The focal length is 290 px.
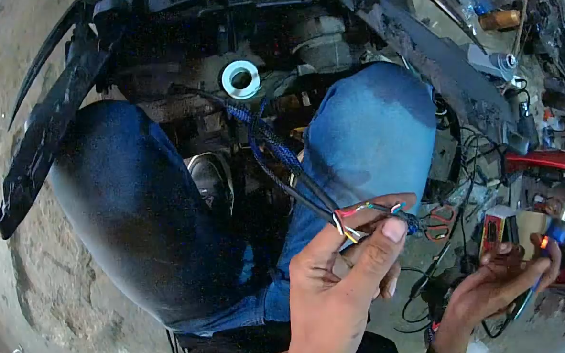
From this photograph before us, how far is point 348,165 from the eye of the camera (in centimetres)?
24.0

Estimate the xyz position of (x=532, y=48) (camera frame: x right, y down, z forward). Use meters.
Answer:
(0.844, -0.428, 0.652)

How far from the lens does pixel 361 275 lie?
176 mm

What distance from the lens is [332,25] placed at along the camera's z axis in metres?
0.19

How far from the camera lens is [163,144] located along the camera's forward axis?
268mm

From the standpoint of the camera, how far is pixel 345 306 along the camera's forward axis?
0.17m

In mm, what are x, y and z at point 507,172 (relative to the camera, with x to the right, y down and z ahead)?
(670, -4, 692)

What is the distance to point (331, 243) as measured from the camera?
0.672 feet

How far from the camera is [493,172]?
68.9 centimetres

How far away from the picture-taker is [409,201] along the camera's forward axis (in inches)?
7.42

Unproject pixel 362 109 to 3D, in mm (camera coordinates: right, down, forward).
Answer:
(62, -52, 219)

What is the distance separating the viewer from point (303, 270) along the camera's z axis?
0.20 metres
